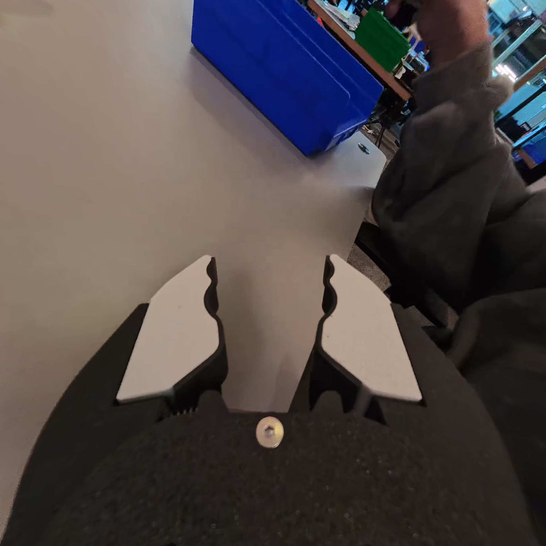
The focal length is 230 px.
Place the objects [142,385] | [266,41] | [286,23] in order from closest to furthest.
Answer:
1. [142,385]
2. [266,41]
3. [286,23]

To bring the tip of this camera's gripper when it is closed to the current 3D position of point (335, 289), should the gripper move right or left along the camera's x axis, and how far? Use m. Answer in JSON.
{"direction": "right", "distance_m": 0.027}

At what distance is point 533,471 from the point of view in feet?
0.54

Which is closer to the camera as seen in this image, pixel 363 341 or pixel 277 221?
pixel 363 341

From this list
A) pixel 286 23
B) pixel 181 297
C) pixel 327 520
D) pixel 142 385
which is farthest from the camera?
pixel 286 23

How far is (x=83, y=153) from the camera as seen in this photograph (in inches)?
7.74

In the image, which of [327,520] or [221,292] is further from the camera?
[221,292]

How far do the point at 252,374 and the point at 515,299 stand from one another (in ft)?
0.98

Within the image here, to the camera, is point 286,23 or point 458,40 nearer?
point 458,40

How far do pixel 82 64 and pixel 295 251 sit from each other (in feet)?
0.99

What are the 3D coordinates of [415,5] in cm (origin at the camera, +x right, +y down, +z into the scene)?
(18.0, -33.6, 28.8)

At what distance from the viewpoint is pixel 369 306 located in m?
0.09

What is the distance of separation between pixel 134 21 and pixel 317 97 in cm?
28.5

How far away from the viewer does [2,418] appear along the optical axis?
0.11 m

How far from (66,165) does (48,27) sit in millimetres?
199

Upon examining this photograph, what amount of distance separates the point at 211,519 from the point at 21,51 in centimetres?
37.9

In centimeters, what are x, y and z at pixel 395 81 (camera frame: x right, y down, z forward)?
(67.5, -105.0, 125.6)

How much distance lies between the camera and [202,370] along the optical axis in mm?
66

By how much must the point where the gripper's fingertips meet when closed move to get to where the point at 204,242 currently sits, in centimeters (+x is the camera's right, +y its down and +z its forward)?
(-6.3, -1.9, 6.9)

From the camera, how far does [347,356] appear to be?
69mm

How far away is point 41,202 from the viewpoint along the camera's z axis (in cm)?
16.4

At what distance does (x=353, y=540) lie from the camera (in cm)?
3.6

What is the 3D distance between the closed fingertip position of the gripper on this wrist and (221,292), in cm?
7.4

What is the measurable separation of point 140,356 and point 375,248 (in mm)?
402

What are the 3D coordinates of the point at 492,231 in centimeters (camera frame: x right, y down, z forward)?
(29.7, -5.6, 31.0)

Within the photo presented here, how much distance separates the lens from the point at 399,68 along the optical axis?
4.198 ft

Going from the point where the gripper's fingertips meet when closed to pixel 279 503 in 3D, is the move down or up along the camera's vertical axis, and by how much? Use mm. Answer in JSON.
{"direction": "down", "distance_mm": 50}
